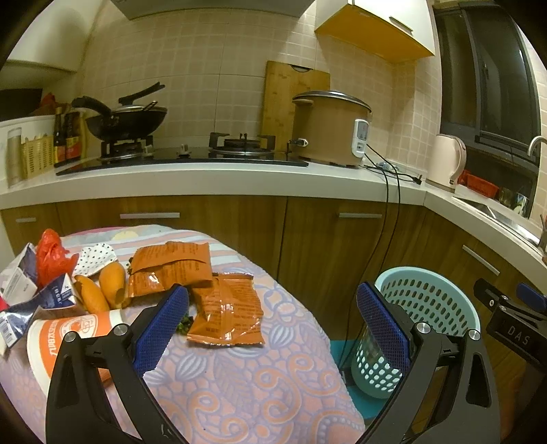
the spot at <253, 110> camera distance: 85 cm
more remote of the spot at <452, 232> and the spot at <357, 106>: The spot at <357, 106>
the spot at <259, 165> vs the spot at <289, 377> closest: The spot at <289, 377>
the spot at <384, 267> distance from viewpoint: 63 cm
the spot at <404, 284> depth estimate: 43 cm
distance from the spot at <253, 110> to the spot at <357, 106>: 50 cm
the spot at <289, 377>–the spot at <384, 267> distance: 60 cm
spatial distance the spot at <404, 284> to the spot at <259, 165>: 45 cm
